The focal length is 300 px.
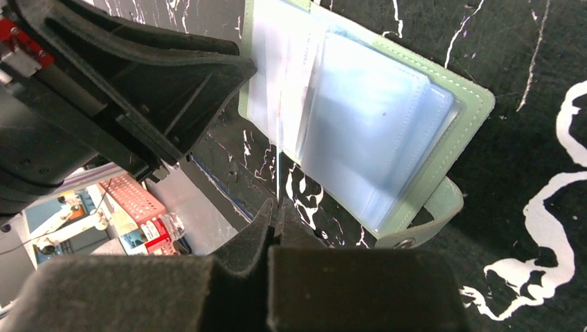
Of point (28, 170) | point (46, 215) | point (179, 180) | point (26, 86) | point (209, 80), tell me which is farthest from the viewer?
point (46, 215)

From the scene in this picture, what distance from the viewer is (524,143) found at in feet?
0.357

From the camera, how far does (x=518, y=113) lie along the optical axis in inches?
4.21

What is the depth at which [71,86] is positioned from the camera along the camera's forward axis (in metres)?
0.128

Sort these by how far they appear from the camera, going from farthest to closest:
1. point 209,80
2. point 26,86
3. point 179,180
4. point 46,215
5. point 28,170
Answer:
point 46,215 > point 179,180 > point 209,80 > point 28,170 > point 26,86

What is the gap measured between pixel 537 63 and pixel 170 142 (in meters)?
0.171

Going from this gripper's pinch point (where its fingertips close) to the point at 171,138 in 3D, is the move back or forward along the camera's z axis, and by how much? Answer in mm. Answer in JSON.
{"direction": "forward", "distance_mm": 32}

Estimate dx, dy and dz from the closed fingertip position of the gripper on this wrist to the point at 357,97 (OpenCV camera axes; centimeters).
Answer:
(4.0, -5.4, 0.2)

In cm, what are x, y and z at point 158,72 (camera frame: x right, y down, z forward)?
(-7.2, -5.1, 15.9)

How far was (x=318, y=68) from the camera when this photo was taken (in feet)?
0.543

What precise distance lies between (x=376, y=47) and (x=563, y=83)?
70 mm

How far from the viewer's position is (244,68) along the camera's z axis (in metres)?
0.199

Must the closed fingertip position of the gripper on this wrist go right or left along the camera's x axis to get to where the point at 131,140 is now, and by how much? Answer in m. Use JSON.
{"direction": "left", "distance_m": 0.080}

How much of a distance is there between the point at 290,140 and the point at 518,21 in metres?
0.139

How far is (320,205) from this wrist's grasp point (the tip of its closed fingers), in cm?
8.0

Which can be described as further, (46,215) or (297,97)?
(46,215)

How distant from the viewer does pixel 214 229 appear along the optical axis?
485 mm

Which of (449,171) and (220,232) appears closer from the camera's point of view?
(449,171)

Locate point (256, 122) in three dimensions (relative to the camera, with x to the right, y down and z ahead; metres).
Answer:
(-0.029, -0.037, 0.234)

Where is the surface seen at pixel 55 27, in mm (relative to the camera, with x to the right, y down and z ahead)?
(-92, -55, 114)

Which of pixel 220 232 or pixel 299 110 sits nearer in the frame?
pixel 299 110

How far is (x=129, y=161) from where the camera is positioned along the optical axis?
0.159 metres

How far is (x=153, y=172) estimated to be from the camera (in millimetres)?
170

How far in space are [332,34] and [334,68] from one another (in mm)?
16

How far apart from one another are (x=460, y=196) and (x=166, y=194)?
67.7 cm

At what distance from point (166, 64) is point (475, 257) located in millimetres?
180

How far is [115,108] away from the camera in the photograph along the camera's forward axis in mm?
146
